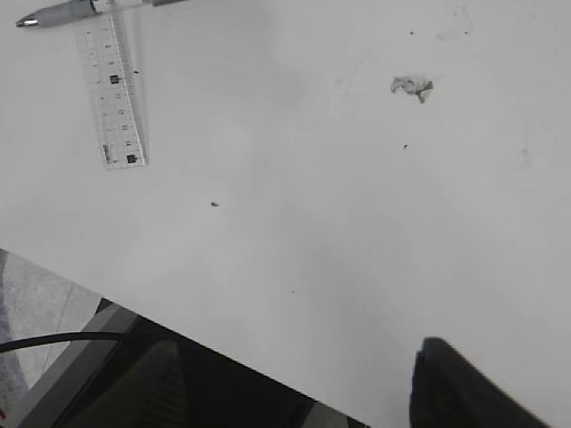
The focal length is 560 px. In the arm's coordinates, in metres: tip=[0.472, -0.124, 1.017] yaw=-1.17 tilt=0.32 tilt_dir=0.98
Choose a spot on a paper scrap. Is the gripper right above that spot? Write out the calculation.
Paper scrap: pixel (411, 88)
Going straight down, the gripper lands at: (352, 219)
Offset right in the picture ≈ 0.032 m
Offset up in the picture ≈ 0.079 m
Picture right, in the arm's axes = (cos(yaw), sin(yaw)) = (cos(-1.17), sin(-1.17)) = (0.390, -0.921)
Picture up, in the arm's axes = (-sin(yaw), cos(yaw)) = (0.921, 0.390)
Move = offset right × picture right + offset up × picture up = 0.032 × (0.390, -0.921) + 0.079 × (0.921, 0.390) = (0.085, 0.001) m
Target = tip + move = (0.472, -0.124) + (0.085, 0.001) = (0.557, -0.123) m
Distance to move = √(0.085² + 0.001²) = 0.085 m
Lined up (within 0.02 m)? 0.085 ≥ 0.02, so no
